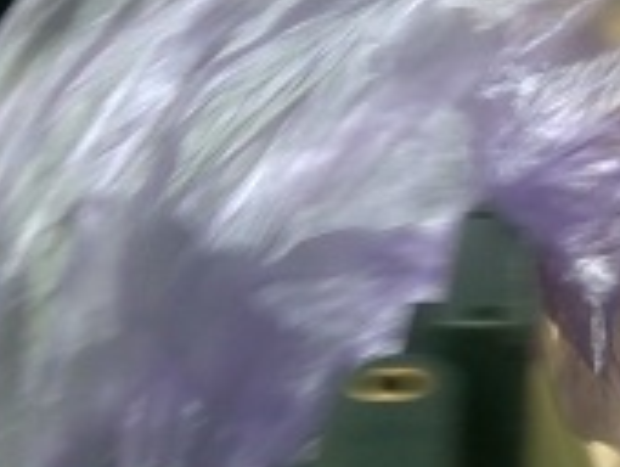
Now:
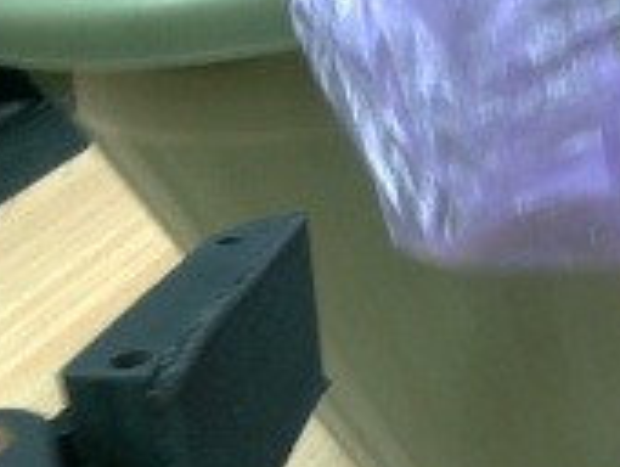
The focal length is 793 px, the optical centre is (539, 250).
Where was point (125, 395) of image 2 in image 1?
on the gripper
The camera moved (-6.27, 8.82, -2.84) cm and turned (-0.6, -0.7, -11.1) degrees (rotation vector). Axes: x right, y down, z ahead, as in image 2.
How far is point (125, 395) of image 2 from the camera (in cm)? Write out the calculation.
Match in image 1: it moves with the camera, so can't triangulate
Estimated depth ≈ 6.6 cm
